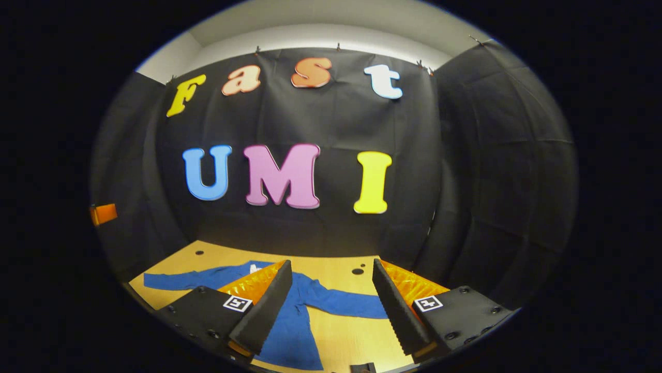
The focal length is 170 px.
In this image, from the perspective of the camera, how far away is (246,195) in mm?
742

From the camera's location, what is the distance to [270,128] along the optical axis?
2.256ft

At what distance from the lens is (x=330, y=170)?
2.389 ft

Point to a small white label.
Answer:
(254, 268)

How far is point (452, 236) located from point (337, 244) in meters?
0.601

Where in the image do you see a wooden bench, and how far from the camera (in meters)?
(331, 269), 0.703 meters

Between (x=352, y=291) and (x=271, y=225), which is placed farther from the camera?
(x=271, y=225)

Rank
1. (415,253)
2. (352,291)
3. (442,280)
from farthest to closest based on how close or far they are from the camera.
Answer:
(415,253) > (442,280) > (352,291)

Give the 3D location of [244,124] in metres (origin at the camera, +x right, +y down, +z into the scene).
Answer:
(-0.432, -0.370, 0.675)

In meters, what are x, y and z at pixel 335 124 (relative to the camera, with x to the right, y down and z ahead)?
(0.015, -0.340, 0.698)

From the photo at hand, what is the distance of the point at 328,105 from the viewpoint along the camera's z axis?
2.240ft

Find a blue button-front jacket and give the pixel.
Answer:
(290, 331)

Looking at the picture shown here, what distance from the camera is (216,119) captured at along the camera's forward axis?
65.4 centimetres

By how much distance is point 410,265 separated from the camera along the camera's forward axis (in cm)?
85.7

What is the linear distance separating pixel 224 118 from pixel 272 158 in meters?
0.393

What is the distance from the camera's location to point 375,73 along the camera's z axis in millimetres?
665

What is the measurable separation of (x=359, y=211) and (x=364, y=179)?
0.552 ft

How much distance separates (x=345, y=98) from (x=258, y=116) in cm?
42.9

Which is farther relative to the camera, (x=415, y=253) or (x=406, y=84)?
(x=415, y=253)

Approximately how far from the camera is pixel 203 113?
633mm
